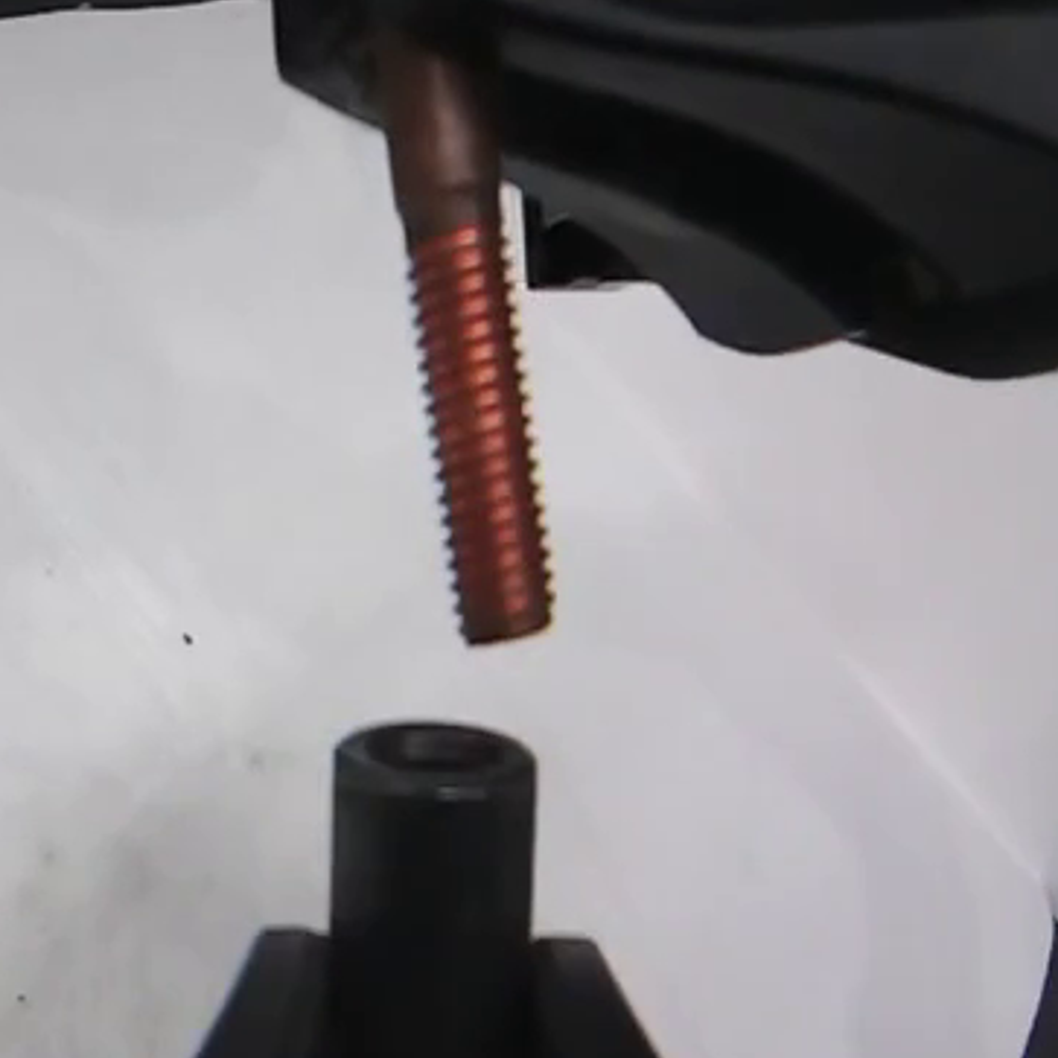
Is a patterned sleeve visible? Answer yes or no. No.
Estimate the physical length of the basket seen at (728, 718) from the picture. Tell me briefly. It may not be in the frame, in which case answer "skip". skip
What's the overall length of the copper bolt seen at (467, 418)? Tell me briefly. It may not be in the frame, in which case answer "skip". The span of the copper bolt seen at (467, 418) along its longest direction is 1.6 in.
